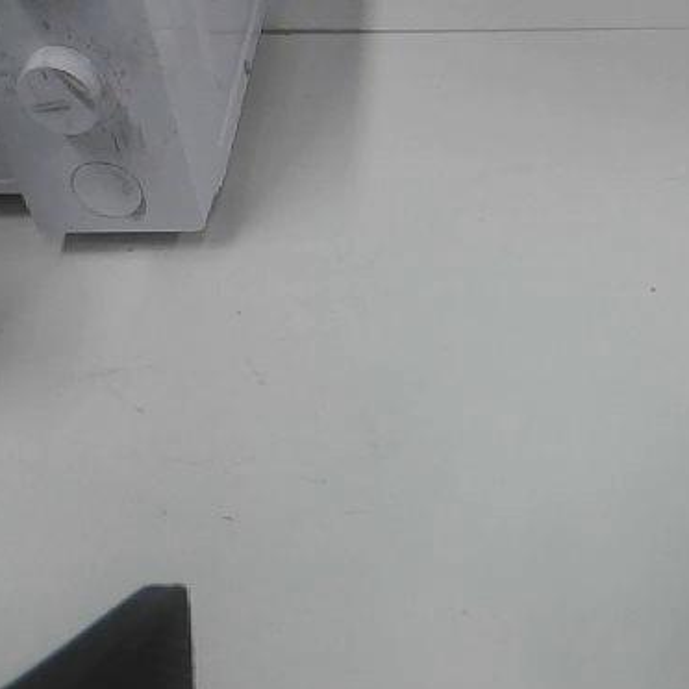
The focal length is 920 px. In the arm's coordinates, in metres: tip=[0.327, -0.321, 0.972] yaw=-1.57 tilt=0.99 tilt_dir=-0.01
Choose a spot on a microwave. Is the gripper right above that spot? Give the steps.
Microwave: at (112, 112)
Spot straight below the gripper: below the picture
Error right in the picture: about -0.162 m
Error up in the picture: about 0.340 m
Picture right, in the arm's axes = (cos(yaw), sin(yaw)) = (cos(-1.57), sin(-1.57)) = (0.001, -1.000)
Picture up, in the arm's axes = (-sin(yaw), cos(yaw)) = (1.000, 0.001)
Move = error right * picture right + error up * picture up = -0.162 * (0.001, -1.000) + 0.340 * (1.000, 0.001) = (0.340, 0.162) m
New position = tip + move = (0.327, -0.321) + (0.340, 0.162) = (0.667, -0.159) m
Distance to move = sqrt(0.340^2 + 0.162^2) = 0.377 m
Lined up (within 0.02 m)? 0.377 >= 0.02, so no
